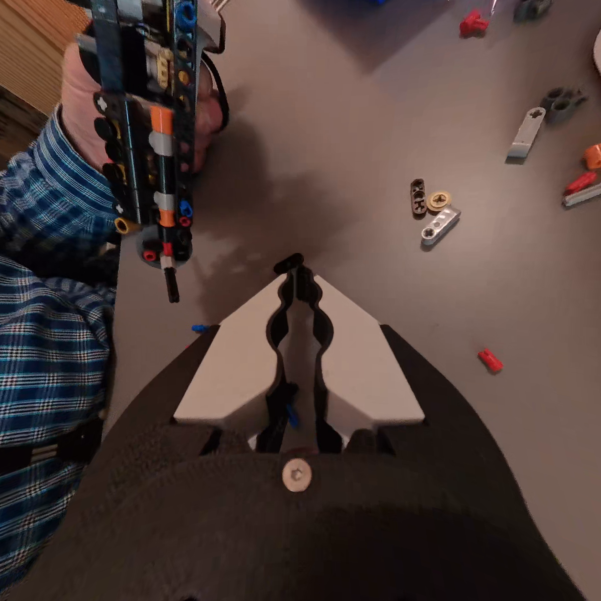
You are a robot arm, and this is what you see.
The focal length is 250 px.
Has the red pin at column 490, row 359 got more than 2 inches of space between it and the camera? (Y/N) Y.
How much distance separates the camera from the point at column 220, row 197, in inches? 9.1 inches.
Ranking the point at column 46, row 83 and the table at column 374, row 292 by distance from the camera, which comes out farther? The point at column 46, row 83.
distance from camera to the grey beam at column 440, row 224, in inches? 5.4 inches.
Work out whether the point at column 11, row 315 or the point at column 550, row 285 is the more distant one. The point at column 11, row 315.
